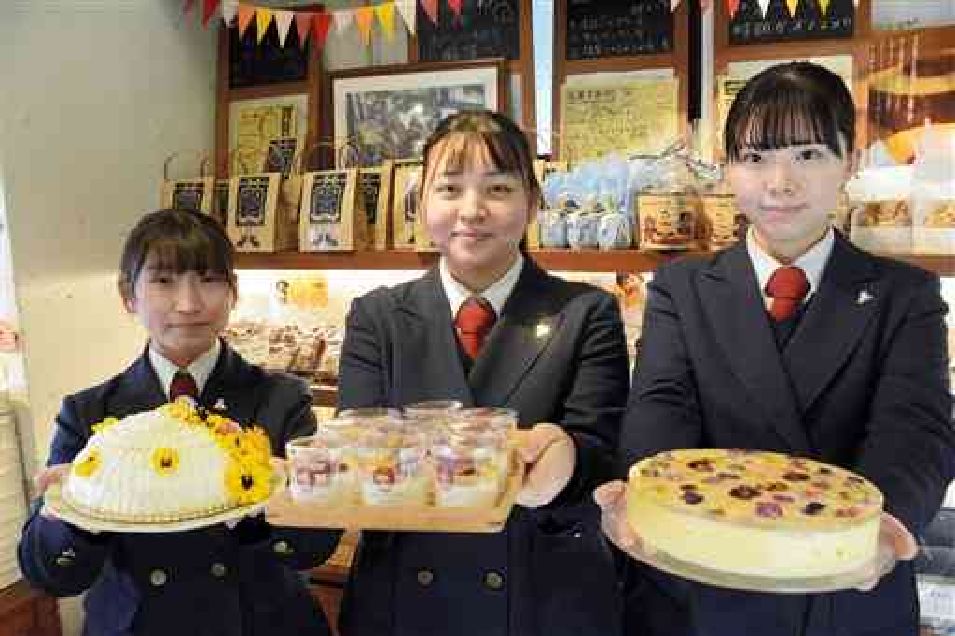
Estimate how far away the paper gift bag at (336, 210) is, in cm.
294.9
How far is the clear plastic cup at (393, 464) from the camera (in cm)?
131.8
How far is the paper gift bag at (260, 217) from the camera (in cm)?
307.6
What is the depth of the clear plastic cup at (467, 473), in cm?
129.0
